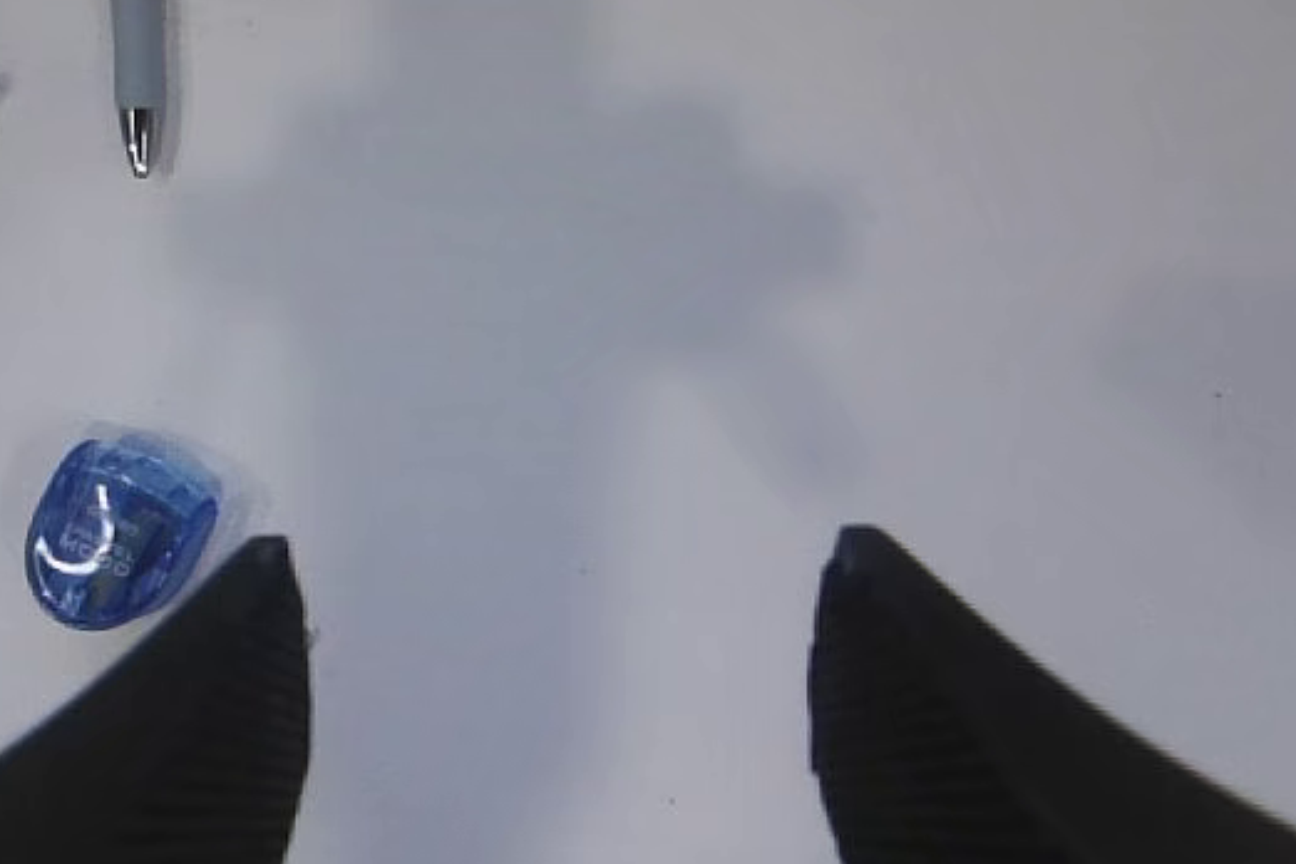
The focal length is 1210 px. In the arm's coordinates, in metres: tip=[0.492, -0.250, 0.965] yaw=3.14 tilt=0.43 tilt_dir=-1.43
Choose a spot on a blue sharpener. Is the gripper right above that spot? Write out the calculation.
Blue sharpener: pixel (125, 530)
Going straight down, the gripper lands at: (587, 414)
Gap right in the image ~ -0.107 m
Gap up in the image ~ -0.024 m
Image right, in the arm's axes = (cos(yaw), sin(yaw)) = (cos(3.14), sin(3.14)) = (-1.000, 0.002)
Image up, in the arm's axes = (-sin(yaw), cos(yaw)) = (-0.002, -1.000)
Move = gap right * image right + gap up * image up = -0.107 * (-1.000, 0.002) + (-0.024) * (-0.002, -1.000) = (0.107, 0.024) m
New position = tip + move = (0.492, -0.250) + (0.107, 0.024) = (0.599, -0.226) m
Distance to move = sqrt(0.107**2 + 0.024**2) = 0.110 m
Lined up (within 0.02 m)? 0.110 >= 0.02, so no
